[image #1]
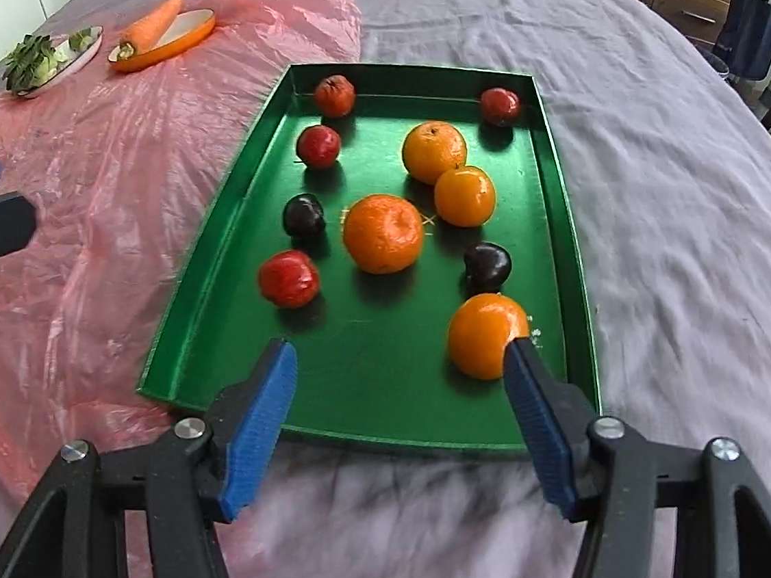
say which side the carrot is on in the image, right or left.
left
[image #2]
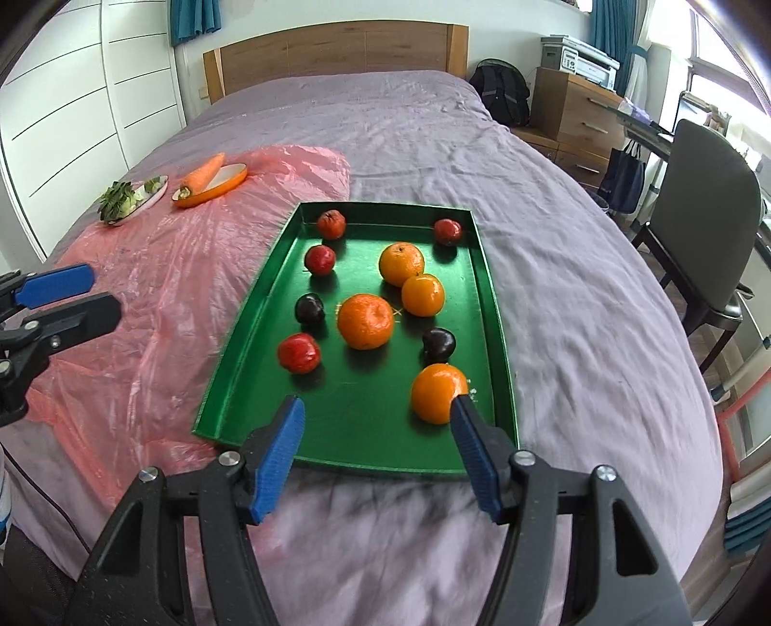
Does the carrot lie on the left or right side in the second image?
left
